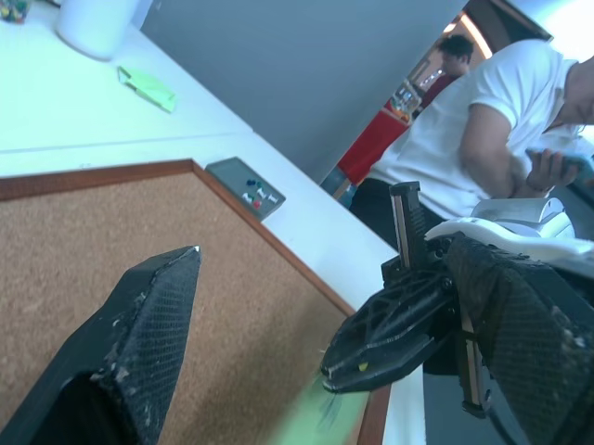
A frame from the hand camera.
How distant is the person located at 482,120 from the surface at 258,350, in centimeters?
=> 85.0cm.
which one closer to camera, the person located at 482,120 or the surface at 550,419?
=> The surface at 550,419.
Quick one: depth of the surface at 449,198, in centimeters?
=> 91.3cm.
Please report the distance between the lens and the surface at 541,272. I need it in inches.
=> 2.9in.
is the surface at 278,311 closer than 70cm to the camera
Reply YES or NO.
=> YES.
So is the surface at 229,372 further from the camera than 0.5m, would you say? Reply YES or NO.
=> NO.
